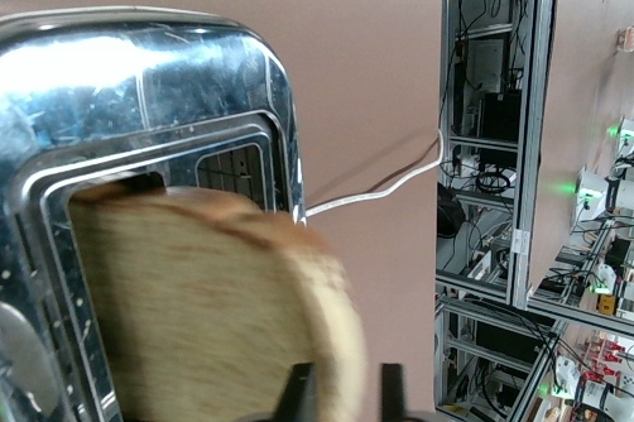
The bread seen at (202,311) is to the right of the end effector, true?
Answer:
no
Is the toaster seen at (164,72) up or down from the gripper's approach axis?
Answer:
up
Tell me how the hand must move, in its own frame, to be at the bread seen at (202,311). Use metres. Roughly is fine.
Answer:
0.05 m to the left; 0.02 m up; 0.01 m forward
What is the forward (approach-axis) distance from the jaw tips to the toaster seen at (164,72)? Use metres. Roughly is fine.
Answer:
0.03 m
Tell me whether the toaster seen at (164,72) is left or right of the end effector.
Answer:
left
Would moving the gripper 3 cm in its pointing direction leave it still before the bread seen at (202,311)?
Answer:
no
